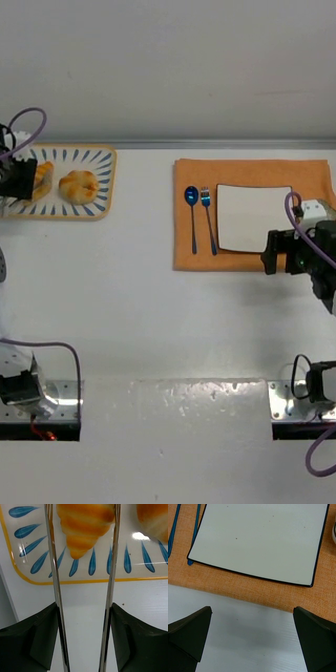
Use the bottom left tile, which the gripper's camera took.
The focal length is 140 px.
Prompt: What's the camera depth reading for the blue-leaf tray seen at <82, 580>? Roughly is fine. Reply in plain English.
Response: 9 inches from the camera.

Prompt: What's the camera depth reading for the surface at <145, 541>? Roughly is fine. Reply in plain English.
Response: 8 inches from the camera.

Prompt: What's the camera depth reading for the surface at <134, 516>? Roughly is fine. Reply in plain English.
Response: 8 inches from the camera.

